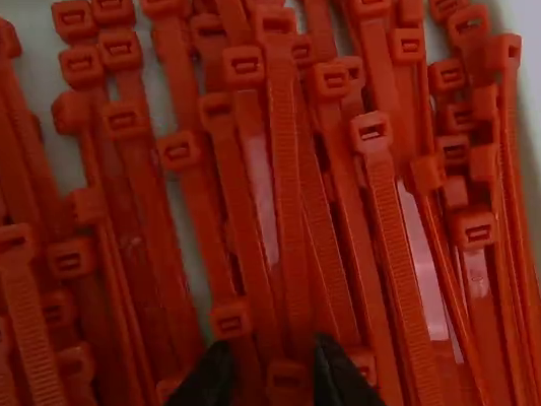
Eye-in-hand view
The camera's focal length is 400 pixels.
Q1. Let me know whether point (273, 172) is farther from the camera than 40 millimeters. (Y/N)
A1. Y

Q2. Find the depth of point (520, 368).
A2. Roughly 10.1 centimeters from the viewpoint.

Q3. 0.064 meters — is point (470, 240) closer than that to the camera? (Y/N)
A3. N

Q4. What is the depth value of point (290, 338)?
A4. Depth: 9.2 centimeters.

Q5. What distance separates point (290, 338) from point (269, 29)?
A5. Close to 7.2 centimeters.

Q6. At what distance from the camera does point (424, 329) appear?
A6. Its depth is about 9.6 centimeters.

